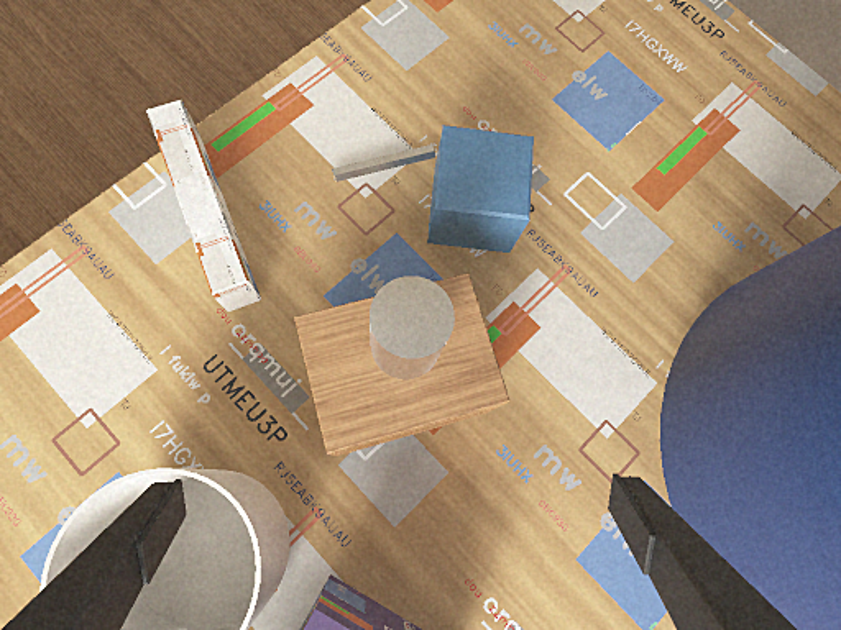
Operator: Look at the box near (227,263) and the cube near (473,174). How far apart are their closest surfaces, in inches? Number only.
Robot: 3
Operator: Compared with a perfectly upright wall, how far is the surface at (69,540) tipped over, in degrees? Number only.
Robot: 1
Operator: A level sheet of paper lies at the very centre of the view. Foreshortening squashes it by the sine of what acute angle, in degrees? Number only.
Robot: 74
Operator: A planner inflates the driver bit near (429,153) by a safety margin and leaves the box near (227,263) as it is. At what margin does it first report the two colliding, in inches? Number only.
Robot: 2
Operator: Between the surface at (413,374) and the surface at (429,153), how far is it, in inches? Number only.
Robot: 5
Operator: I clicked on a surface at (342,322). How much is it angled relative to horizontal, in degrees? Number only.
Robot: 0
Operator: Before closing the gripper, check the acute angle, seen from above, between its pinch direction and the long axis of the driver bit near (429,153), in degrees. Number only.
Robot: 17
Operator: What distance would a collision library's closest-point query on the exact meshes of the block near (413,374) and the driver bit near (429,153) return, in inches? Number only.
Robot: 3
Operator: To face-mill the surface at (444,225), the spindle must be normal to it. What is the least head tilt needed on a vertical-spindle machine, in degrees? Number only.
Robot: 90
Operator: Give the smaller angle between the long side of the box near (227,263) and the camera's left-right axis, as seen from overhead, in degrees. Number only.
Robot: 67
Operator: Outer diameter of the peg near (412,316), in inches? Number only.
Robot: 1
